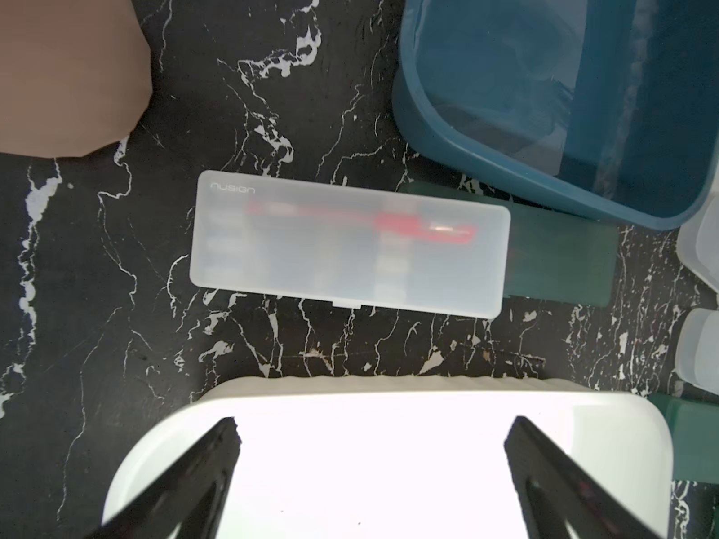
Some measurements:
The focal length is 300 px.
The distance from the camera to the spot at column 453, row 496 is 24 cm.
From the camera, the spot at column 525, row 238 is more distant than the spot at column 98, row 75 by 8 cm.
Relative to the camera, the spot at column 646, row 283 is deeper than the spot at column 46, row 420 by 9 cm.
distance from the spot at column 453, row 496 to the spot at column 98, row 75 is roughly 33 cm
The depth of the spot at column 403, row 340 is 24 cm.
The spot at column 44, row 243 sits 20 cm from the camera.
